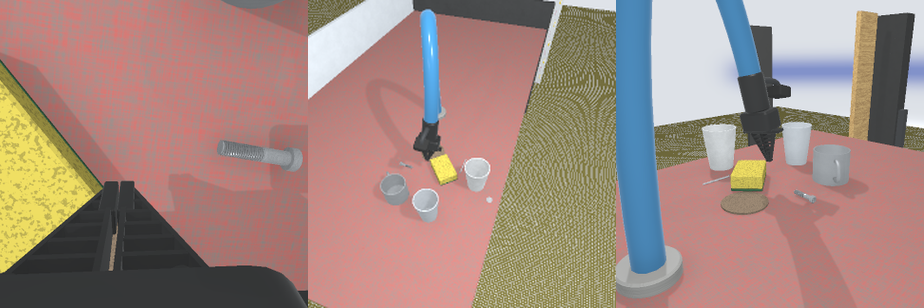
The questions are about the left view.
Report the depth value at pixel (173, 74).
about 20.0 centimetres
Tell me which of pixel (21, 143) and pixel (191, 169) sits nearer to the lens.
pixel (21, 143)
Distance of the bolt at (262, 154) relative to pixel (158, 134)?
about 6.7 centimetres
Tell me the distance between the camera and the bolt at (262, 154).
about 20.9 centimetres
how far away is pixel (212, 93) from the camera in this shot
about 20.7 centimetres
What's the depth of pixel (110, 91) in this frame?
about 19.5 centimetres
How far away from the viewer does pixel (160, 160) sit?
about 21.1 centimetres
